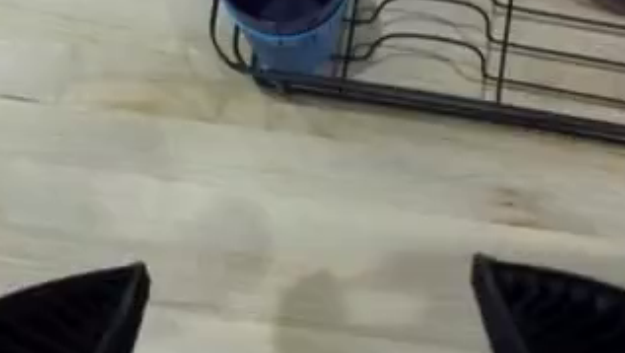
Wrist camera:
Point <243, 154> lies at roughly 0.522 meters from the camera.
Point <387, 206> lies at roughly 0.515 meters from the camera.
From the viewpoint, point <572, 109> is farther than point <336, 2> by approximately 0.122 meters.
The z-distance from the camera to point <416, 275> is 0.506 meters.
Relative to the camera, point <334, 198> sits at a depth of 0.516 meters.
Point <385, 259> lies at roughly 0.508 meters from the camera.
